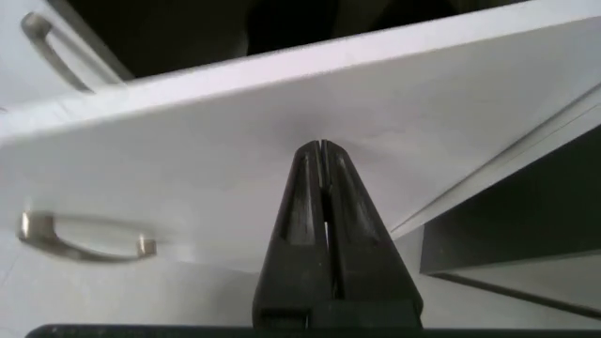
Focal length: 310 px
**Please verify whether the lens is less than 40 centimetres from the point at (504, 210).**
nope

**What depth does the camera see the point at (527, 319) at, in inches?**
approximately 30.5 inches

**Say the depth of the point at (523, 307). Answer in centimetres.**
approximately 78.4 centimetres

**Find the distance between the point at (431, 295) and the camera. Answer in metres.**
approximately 0.795 metres

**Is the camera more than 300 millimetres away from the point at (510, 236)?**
yep

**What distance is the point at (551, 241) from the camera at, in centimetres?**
approximately 36.5 centimetres

